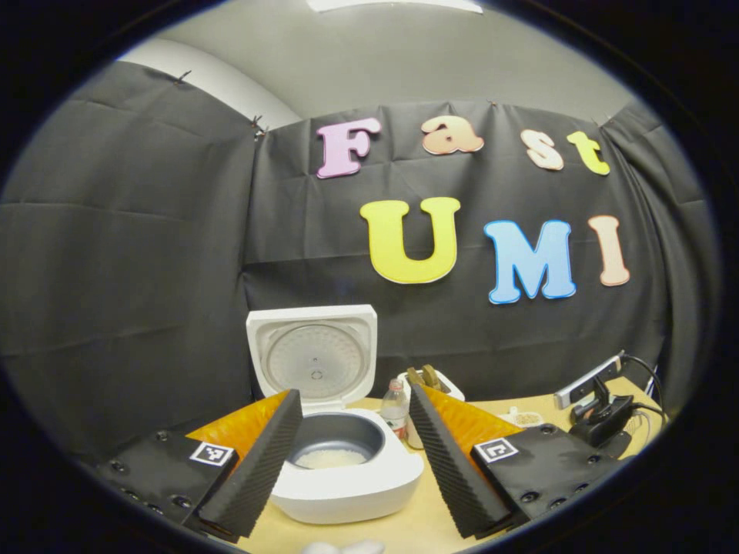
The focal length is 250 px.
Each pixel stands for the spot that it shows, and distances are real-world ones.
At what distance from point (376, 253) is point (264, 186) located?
63.0 centimetres

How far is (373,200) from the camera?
2.904 ft

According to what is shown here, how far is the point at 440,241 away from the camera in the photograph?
807 mm

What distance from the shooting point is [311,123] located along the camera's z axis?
0.95 m

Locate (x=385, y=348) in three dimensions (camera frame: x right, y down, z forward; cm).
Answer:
(5.9, 28.9, 84.7)

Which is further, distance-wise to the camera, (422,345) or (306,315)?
(422,345)

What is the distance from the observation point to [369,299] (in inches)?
34.19

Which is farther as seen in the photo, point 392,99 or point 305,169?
point 392,99

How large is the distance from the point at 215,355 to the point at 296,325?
0.57 m

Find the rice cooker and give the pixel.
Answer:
[340,469]

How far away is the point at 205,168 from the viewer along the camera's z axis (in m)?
0.72

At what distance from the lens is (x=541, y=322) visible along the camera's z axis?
71.3 centimetres

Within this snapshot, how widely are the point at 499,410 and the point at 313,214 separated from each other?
3.423 ft

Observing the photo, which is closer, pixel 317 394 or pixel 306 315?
pixel 306 315

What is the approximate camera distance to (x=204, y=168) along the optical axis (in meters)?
0.71

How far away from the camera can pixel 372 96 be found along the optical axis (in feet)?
5.99

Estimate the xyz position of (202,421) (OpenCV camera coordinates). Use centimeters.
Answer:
(-59.2, 59.8, 58.8)

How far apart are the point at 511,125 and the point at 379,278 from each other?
3.140ft
